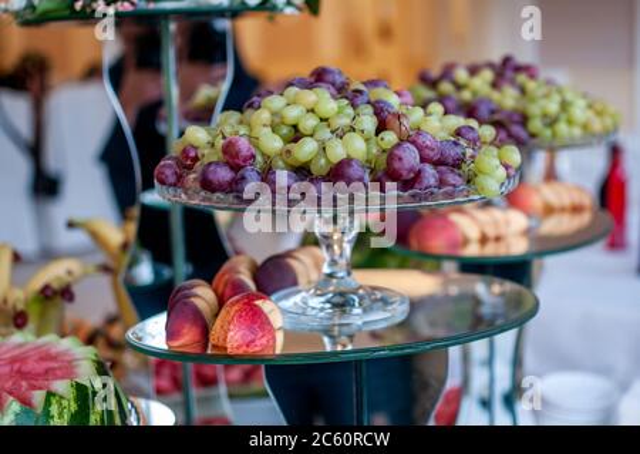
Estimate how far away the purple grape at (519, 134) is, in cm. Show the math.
Opposite edges: (509, 124), (527, 143)
Real size ≈ 4.0 cm
Size in the image = √((527 − 509)² + (143 − 124)²) = 26 px
Focal length ≈ 1030 px
Distance from the camera = focal length × real size ÷ size in the image = 1030 × 4.0 ÷ 26 = 158.5 cm
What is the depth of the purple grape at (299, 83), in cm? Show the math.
Opposite edges: (287, 82), (313, 83)
Real size ≈ 2.8 cm
Size in the image = √((313 − 287)² + (83 − 82)²) = 26 px
Distance from the camera = focal length × real size ÷ size in the image = 1030 × 2.8 ÷ 26 = 110.9 cm
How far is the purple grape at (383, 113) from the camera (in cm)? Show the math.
Opposite edges: (377, 99), (384, 130)
Real size ≈ 3.2 cm
Size in the image = √((384 − 377)² + (130 − 99)²) = 32 px
Distance from the camera = focal length × real size ÷ size in the image = 1030 × 3.2 ÷ 32 = 103.0 cm
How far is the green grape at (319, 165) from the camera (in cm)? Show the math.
Opposite edges: (320, 151), (320, 176)
Real size ≈ 2.4 cm
Size in the image = 176 − 151 = 25 px
Distance from the camera = focal length × real size ÷ size in the image = 1030 × 2.4 ÷ 25 = 98.9 cm
